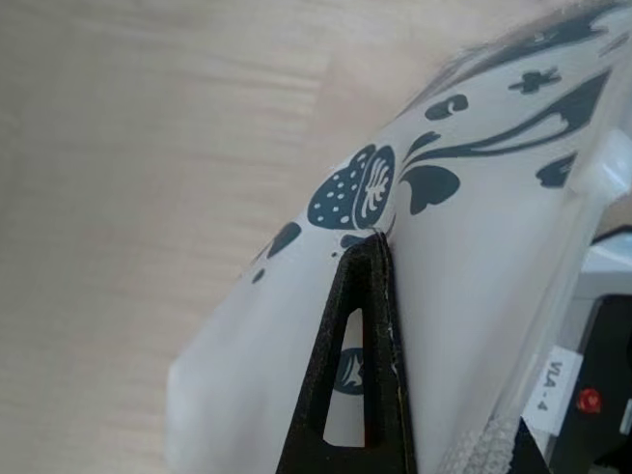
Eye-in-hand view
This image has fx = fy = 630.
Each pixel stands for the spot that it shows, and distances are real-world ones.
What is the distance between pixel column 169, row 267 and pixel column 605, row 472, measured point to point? 721 millimeters
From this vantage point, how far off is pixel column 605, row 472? 779 millimeters
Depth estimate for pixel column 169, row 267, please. 287 millimeters
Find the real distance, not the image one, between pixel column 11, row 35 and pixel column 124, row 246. 127 millimeters
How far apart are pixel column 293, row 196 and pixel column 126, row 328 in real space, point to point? 96 millimeters
